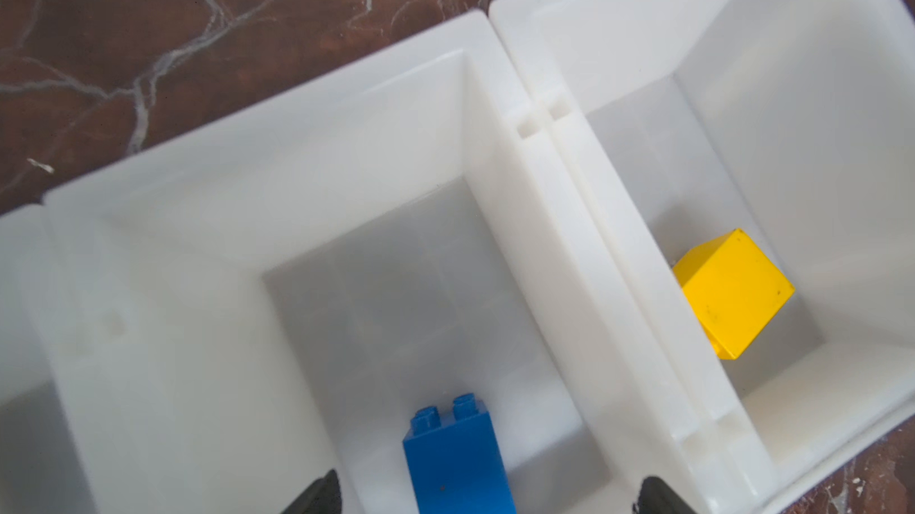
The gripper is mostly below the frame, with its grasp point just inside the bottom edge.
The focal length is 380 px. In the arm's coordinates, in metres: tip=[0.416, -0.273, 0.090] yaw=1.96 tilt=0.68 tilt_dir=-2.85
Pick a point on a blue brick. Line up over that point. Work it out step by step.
Blue brick: pixel (456, 490)
Spot straight below the gripper: (479, 462)
Offset right in the picture ≈ -0.007 m
Offset up in the picture ≈ -0.008 m
Picture right, in the arm's axes = (cos(yaw), sin(yaw)) = (cos(1.96), sin(1.96)) = (-0.379, 0.925)
Picture up, in the arm's axes = (-sin(yaw), cos(yaw)) = (-0.925, -0.379)
Move = offset right × picture right + offset up × picture up = -0.007 × (-0.379, 0.925) + (-0.008) × (-0.925, -0.379) = (0.010, -0.003) m
New position = tip + move = (0.416, -0.273) + (0.010, -0.003) = (0.426, -0.276) m
Length of the move = √(0.010² + (-0.003)²) = 0.010 m
Already lined up (within 0.02 m)? 0.010 < 0.02, so yes
